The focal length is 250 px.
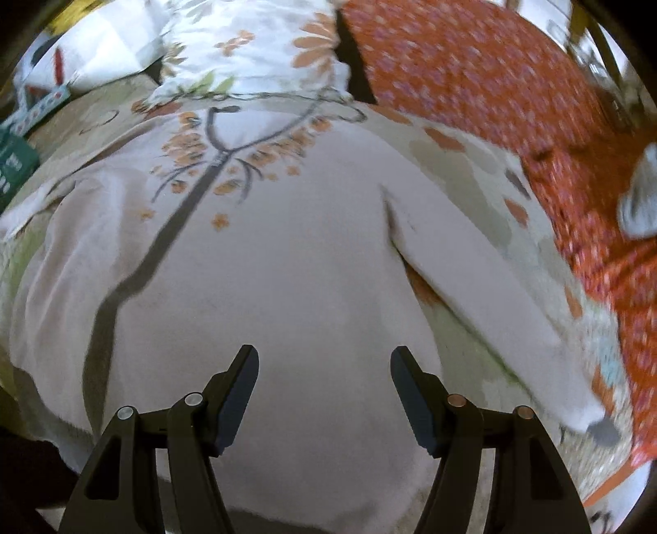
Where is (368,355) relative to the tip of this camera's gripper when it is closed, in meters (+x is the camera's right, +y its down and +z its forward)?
(0.026, 0.008, 0.020)

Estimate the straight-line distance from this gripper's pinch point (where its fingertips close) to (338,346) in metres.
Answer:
0.022

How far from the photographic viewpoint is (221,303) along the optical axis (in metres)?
0.153

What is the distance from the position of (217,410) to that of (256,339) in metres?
0.077

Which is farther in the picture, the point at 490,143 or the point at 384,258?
the point at 490,143

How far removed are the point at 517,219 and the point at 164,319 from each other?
1.467 feet

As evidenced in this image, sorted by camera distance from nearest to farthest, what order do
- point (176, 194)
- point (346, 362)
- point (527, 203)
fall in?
point (346, 362) → point (176, 194) → point (527, 203)

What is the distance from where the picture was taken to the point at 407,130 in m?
0.359

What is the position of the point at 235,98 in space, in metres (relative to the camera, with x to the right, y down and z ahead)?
(-0.169, -0.346, 0.360)

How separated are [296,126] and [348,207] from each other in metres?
0.180

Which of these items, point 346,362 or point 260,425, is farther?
point 346,362

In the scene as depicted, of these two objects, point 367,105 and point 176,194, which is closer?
point 176,194

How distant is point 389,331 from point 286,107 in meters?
0.396

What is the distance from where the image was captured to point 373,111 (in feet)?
1.265

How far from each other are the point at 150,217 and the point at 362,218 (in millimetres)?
193

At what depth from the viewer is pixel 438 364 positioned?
148 mm

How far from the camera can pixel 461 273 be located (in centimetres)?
19.7

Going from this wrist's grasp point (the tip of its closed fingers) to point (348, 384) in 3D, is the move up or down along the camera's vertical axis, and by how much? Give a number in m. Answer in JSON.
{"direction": "down", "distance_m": 0.022}

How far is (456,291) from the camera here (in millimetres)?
186

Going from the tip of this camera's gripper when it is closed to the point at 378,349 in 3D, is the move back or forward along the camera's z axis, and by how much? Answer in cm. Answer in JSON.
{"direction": "forward", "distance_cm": 2.2}

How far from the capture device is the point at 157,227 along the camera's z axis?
18.2cm

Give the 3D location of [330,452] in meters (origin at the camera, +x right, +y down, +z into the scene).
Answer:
(0.003, 0.092, 0.114)

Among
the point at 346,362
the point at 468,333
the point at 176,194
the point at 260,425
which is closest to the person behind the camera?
the point at 260,425

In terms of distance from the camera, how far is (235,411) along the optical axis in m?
0.080

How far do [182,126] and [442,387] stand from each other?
0.454m

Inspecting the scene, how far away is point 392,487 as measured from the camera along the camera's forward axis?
10.6 centimetres

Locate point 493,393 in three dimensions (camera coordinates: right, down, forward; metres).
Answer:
(0.129, 0.085, 0.148)
